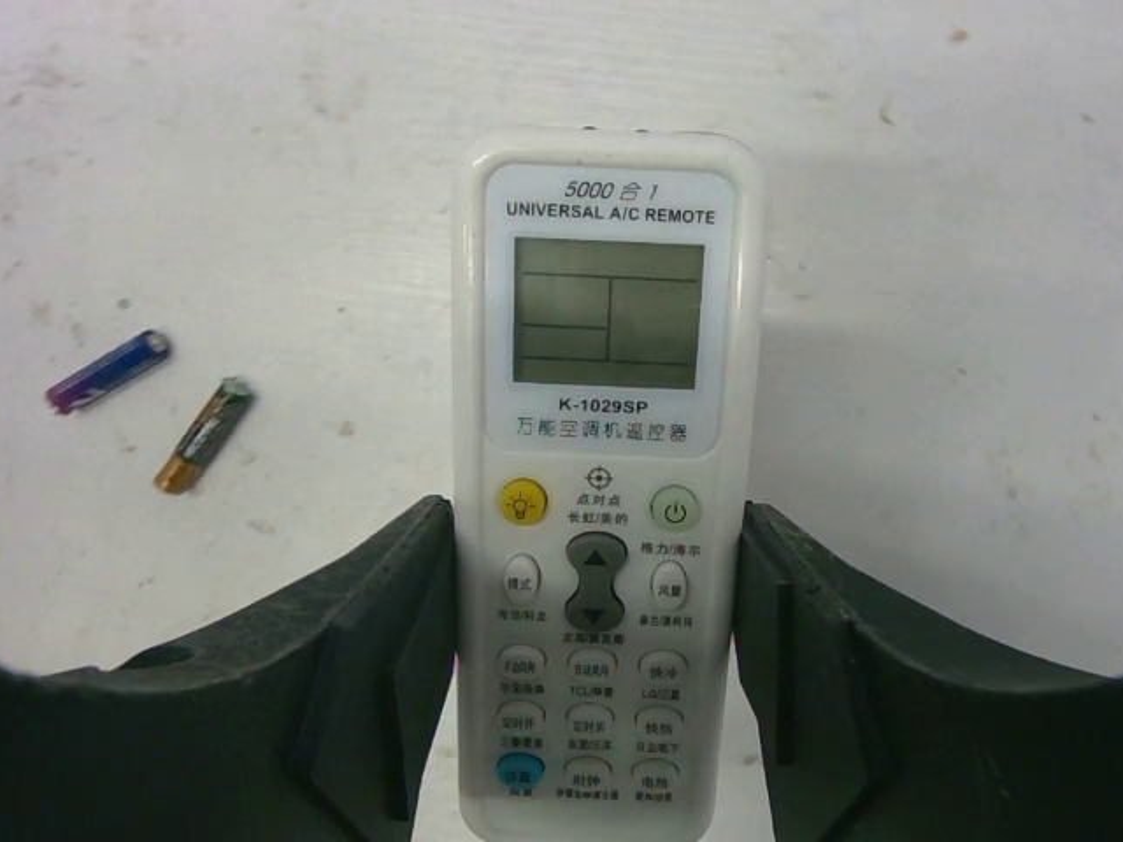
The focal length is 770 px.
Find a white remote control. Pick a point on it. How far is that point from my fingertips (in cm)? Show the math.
Where the fingertips would meet: at (594, 513), depth ≈ 14.9 cm
White remote control: at (613, 218), depth ≈ 11.4 cm
Ahead = object depth - fingertip depth = 11.4 - 14.9 = -3.5 cm
Right of the fingertips ≈ 0.3 cm
Down from the fingertips ≈ -4.8 cm
Distance = √(ahead² + right² + down²) = √((-3.5)² + 0.3² + (-4.8)²) = 5.9 cm
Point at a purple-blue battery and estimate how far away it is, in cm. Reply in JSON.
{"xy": [143, 351], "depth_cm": 25.0}
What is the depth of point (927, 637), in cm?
8.1
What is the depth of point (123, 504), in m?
0.260
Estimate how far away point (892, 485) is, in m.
0.220
